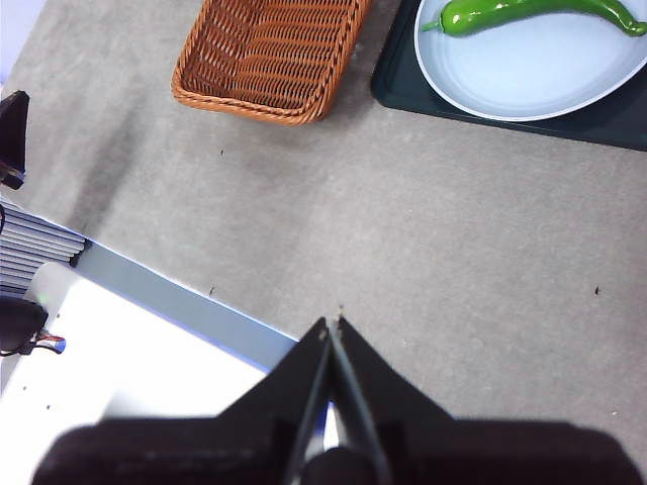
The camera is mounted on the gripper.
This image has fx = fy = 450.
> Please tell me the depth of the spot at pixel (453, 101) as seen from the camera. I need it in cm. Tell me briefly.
The spot at pixel (453, 101) appears at a camera distance of 38.8 cm.
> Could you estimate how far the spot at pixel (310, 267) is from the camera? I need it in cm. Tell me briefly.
The range from the camera to the spot at pixel (310, 267) is 43.7 cm.
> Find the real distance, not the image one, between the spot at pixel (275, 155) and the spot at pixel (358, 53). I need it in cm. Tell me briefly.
Between the spot at pixel (275, 155) and the spot at pixel (358, 53), the distance is 13.6 cm.
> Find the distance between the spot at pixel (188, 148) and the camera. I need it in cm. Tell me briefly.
Along the camera's viewing axis, the spot at pixel (188, 148) is 54.1 cm out.
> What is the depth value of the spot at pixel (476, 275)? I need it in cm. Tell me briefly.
The spot at pixel (476, 275) sits 37.3 cm from the camera.
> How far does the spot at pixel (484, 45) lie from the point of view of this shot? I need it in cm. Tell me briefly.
The spot at pixel (484, 45) lies at roughly 41.3 cm from the camera.
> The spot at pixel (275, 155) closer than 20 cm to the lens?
no
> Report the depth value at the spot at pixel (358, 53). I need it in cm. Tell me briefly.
The spot at pixel (358, 53) sits 47.5 cm from the camera.
